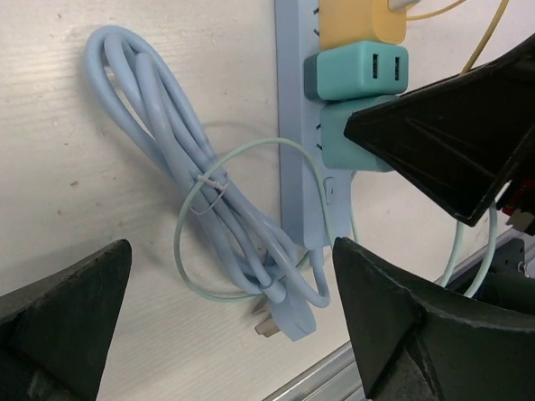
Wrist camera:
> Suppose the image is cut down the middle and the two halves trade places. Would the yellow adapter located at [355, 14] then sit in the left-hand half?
yes
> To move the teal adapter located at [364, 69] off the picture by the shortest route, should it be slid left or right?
right
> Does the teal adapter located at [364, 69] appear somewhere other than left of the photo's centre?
yes
